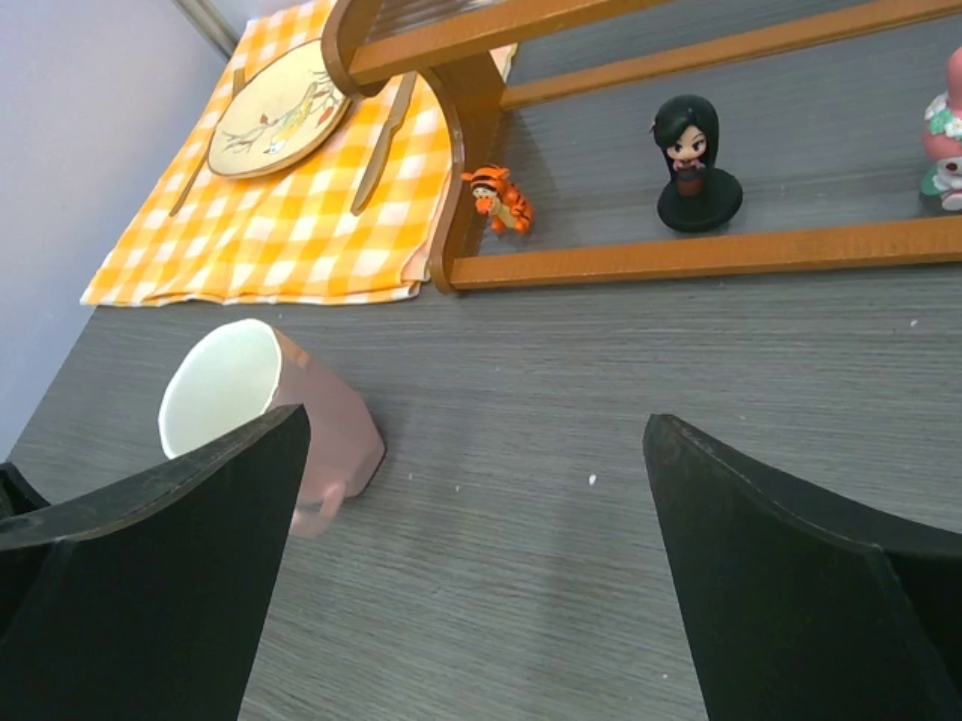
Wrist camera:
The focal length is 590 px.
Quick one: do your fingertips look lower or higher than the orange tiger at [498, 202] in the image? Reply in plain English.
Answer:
In the image, the fingertips appear lower than the orange tiger at [498, 202].
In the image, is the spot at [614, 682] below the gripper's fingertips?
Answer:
Yes.
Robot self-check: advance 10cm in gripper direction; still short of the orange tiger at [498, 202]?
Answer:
yes
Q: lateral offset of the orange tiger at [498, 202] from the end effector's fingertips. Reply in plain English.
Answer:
Relative to the jaws, the side-to-side position of the orange tiger at [498, 202] is 1.1cm right.
